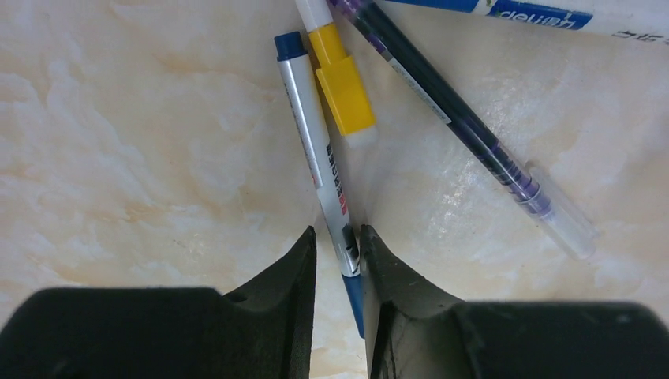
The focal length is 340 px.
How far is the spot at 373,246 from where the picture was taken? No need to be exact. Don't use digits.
twelve centimetres
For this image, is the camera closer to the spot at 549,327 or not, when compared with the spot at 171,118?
yes
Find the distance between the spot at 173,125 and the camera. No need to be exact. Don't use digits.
thirteen centimetres
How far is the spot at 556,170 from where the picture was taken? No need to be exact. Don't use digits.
thirteen centimetres
